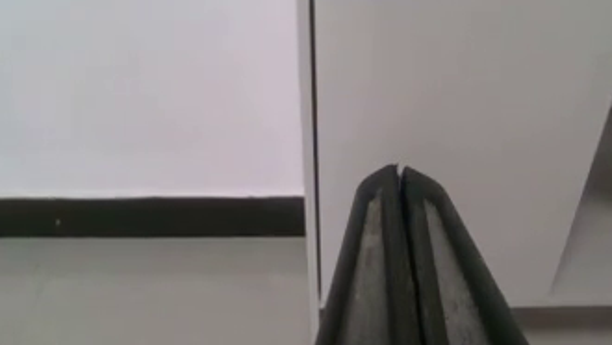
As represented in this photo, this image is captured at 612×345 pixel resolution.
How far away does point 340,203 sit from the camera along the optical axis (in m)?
0.457

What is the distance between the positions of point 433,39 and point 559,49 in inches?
3.23

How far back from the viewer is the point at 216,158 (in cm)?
70.0

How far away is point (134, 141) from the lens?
0.691 metres

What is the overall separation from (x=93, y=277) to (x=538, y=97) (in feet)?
1.746

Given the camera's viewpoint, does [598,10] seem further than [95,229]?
No

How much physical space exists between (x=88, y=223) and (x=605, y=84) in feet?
1.944

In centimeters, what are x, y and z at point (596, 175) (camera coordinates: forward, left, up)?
(62.6, -31.2, -0.3)

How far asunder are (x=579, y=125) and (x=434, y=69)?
0.371 ft

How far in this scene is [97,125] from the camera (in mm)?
681

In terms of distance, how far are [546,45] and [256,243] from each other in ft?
1.466

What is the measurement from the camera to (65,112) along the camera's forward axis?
2.209 ft

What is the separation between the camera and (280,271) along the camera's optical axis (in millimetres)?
701

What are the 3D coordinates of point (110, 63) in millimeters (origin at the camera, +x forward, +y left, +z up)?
(644, 200, 110)

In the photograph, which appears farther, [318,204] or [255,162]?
[255,162]

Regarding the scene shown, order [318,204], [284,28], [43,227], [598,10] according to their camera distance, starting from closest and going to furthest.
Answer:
[598,10] < [318,204] < [284,28] < [43,227]

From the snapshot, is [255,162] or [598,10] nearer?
[598,10]

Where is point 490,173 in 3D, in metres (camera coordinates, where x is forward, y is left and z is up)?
(0.439, -0.137, -0.001)

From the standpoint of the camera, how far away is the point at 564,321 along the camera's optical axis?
61.5 cm

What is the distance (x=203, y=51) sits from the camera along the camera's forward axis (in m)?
0.632

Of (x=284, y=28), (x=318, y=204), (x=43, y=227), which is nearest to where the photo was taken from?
(x=318, y=204)

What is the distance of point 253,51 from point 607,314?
0.468 meters

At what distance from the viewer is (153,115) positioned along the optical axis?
673 mm
